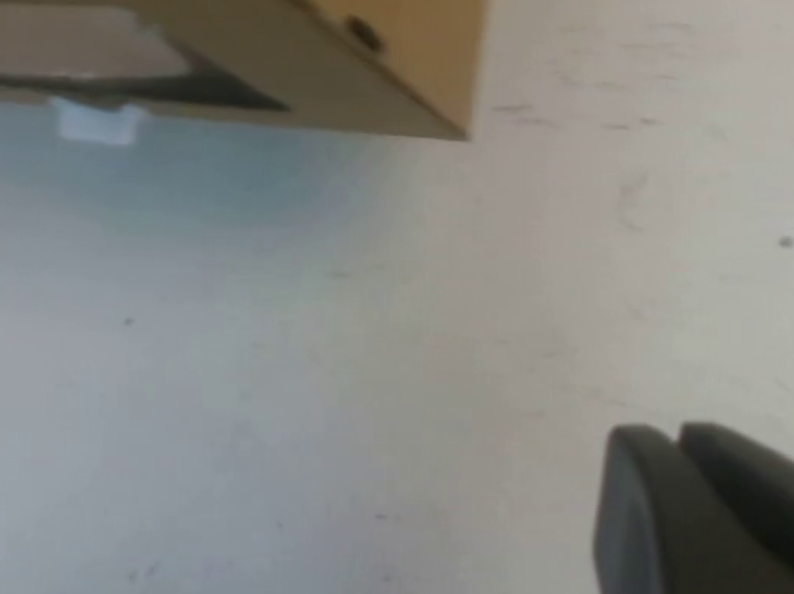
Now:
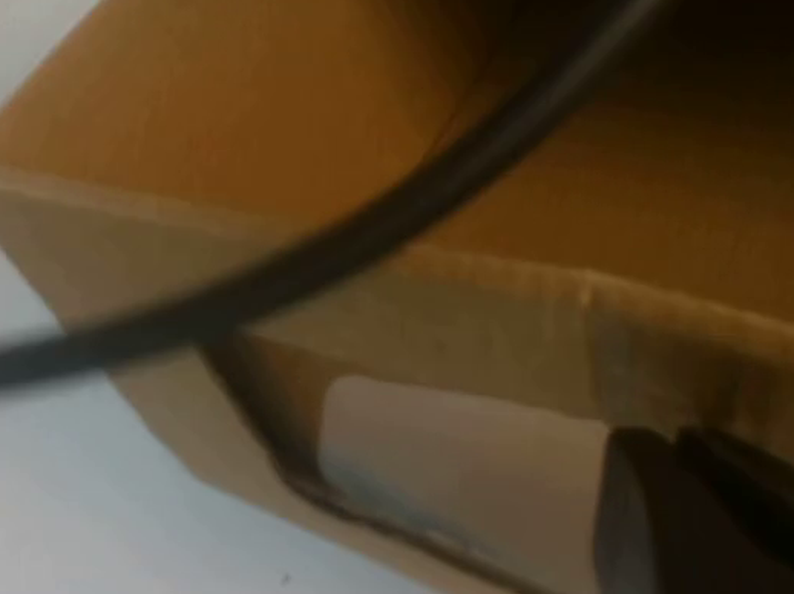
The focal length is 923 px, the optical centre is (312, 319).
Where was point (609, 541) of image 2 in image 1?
on the gripper
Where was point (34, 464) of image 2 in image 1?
out of view
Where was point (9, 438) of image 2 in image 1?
out of view
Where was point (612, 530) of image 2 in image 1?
on the gripper
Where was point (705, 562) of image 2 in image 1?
on the gripper
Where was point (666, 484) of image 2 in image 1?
on the gripper
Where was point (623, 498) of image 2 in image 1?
on the gripper
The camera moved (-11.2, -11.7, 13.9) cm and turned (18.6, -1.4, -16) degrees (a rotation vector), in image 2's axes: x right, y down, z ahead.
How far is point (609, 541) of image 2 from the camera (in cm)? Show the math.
In image 1: it moves with the camera, so can't triangulate
Depth ≈ 11.3 cm
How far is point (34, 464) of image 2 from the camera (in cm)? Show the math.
In image 1: out of view, so can't triangulate
Depth ≈ 46.8 cm
